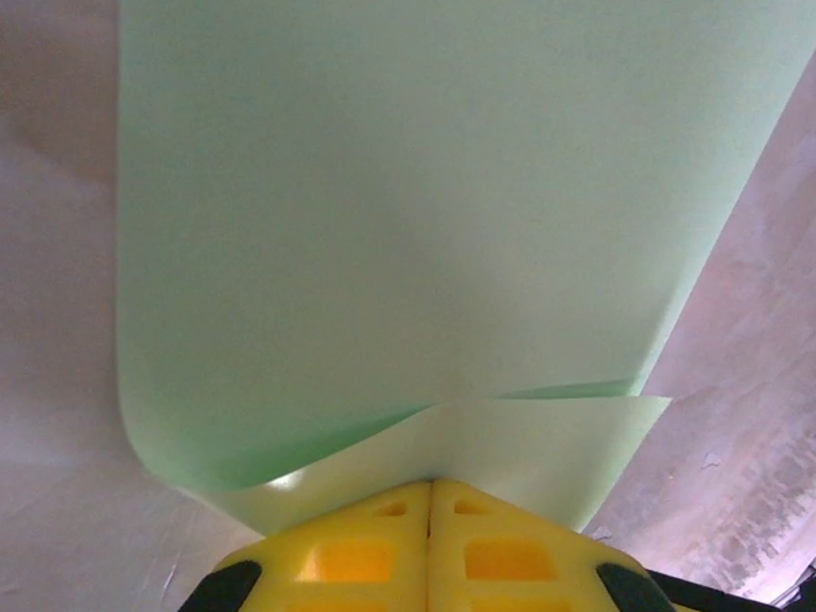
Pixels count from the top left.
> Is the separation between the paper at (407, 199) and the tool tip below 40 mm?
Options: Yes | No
No
